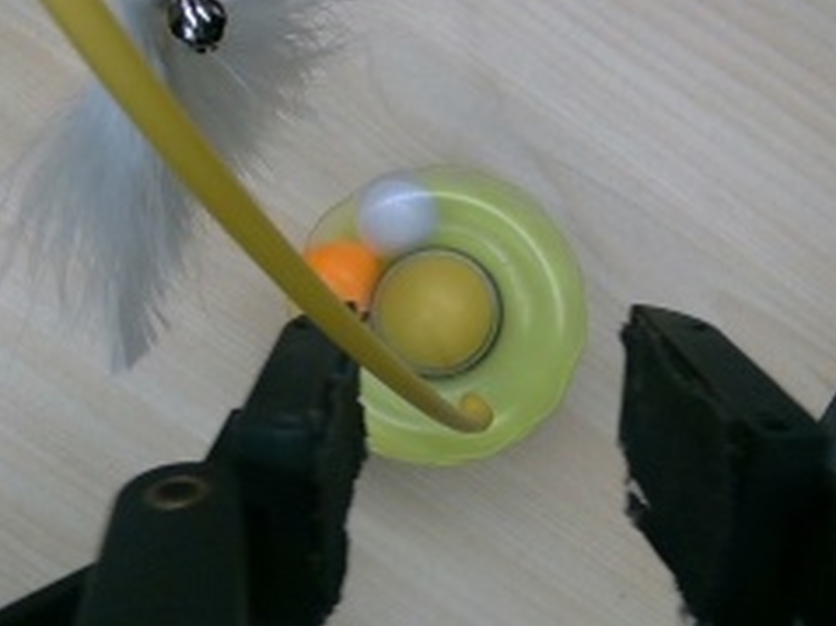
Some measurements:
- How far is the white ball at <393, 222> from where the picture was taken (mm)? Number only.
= 216
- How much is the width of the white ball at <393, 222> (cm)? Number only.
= 2.4
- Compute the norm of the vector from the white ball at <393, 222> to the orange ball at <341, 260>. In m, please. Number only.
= 0.019
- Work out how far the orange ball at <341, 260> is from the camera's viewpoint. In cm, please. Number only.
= 21.8
